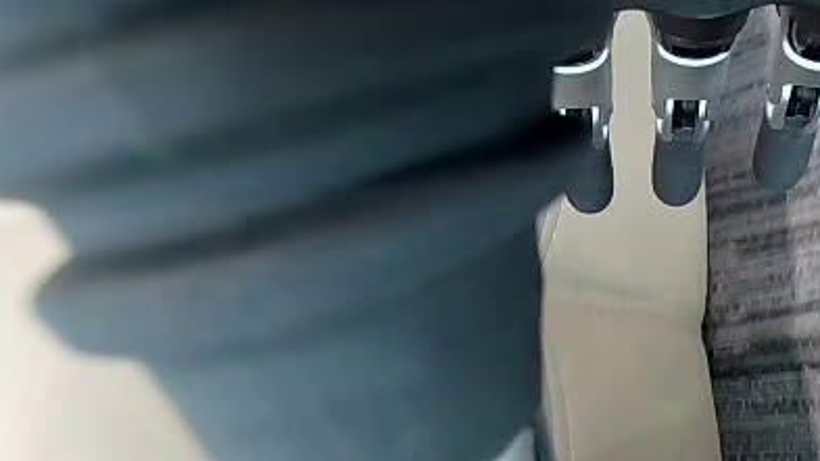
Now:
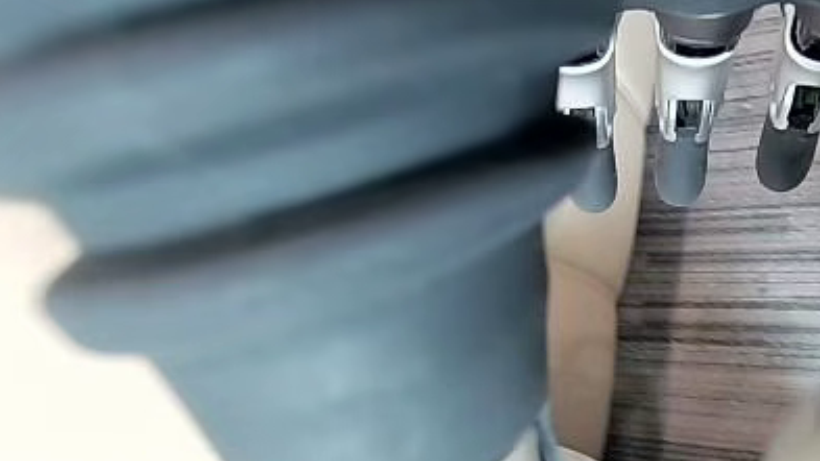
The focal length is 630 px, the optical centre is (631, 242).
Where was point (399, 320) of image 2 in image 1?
moved
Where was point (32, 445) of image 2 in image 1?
out of view
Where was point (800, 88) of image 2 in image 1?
on the gripper
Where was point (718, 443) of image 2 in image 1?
out of view
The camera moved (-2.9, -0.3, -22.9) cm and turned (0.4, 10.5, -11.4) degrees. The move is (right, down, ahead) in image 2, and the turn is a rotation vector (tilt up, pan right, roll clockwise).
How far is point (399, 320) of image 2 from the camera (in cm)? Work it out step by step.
Same point in image 1: it moved, so can't triangulate
Depth ≈ 5.4 cm
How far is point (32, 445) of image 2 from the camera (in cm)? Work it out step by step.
Same point in image 1: out of view, so can't triangulate
Depth ≈ 34.3 cm
